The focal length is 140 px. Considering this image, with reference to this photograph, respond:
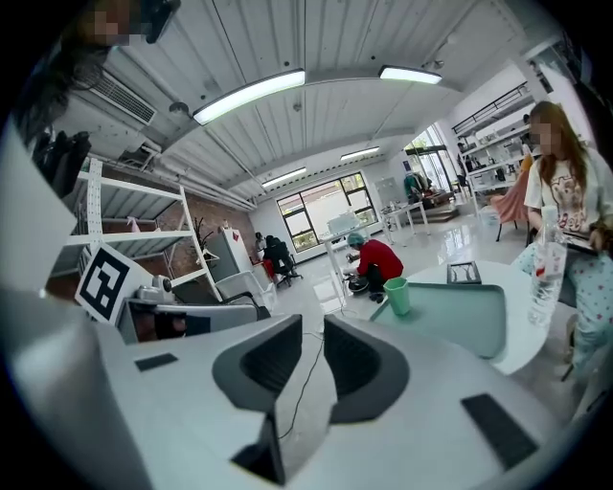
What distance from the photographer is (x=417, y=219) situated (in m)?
3.98

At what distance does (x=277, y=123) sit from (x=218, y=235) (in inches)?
82.51

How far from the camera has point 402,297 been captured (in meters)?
0.34

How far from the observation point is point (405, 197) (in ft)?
15.03

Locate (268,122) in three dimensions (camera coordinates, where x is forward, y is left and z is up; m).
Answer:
(1.878, 0.681, 1.962)

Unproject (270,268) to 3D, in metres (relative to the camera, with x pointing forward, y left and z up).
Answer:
(3.249, 0.934, -0.578)

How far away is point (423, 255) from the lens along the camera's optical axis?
1978 millimetres

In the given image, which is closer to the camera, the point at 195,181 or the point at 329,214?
the point at 195,181

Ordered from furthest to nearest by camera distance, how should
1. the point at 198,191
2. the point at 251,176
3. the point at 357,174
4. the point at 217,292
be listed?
the point at 357,174 → the point at 251,176 → the point at 198,191 → the point at 217,292

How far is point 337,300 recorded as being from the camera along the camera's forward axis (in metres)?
1.86

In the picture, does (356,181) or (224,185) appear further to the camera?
(356,181)

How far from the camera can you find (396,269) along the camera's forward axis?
1.50m

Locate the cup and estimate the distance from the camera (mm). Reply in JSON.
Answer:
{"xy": [397, 296], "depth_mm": 340}

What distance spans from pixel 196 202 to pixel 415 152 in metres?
6.81

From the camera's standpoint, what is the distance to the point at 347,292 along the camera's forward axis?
76.93 inches

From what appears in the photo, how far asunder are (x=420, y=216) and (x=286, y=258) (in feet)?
13.58

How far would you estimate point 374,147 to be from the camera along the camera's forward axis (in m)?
3.28

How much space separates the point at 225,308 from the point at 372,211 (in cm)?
505.5
